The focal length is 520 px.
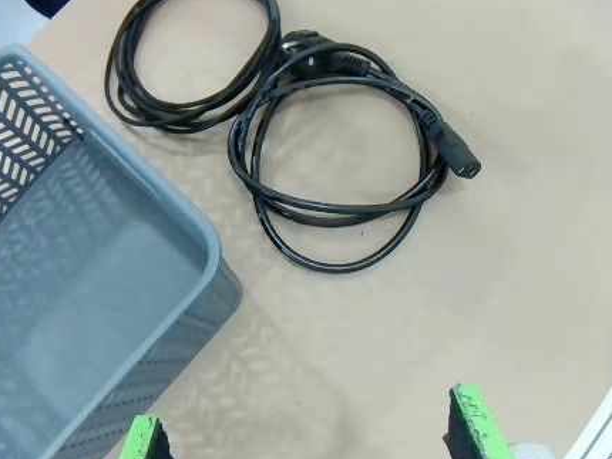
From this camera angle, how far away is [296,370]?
0.346 meters

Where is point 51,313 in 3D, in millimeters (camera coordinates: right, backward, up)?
(-197, -363, -63)

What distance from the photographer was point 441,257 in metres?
0.360

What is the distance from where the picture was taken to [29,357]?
1.166 feet

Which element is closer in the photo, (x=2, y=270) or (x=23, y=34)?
(x=2, y=270)

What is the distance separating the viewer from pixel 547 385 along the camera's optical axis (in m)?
0.332

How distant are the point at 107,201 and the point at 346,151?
0.619 ft

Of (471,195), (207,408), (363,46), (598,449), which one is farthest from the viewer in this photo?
(598,449)

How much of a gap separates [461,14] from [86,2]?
13.91 inches

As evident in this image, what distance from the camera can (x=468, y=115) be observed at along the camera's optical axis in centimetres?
38.6

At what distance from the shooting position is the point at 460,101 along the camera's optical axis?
0.390 m

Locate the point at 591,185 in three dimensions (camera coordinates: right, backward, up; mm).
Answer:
(227, -367, 37)

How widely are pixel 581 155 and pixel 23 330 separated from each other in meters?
0.468

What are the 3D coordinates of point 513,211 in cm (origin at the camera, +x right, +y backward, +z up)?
(15.5, -36.5, 1.5)

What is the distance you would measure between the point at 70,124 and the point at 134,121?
52 mm

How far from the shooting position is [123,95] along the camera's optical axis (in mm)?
405

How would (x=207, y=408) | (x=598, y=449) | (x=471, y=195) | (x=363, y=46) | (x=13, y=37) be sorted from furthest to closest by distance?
(x=13, y=37) > (x=598, y=449) > (x=363, y=46) > (x=471, y=195) > (x=207, y=408)

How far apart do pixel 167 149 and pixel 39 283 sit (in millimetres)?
148

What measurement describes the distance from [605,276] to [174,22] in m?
0.418

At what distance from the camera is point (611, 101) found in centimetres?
38.4

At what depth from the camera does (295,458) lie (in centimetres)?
33.0

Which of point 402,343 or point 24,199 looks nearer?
point 402,343

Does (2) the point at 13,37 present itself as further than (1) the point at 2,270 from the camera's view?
Yes
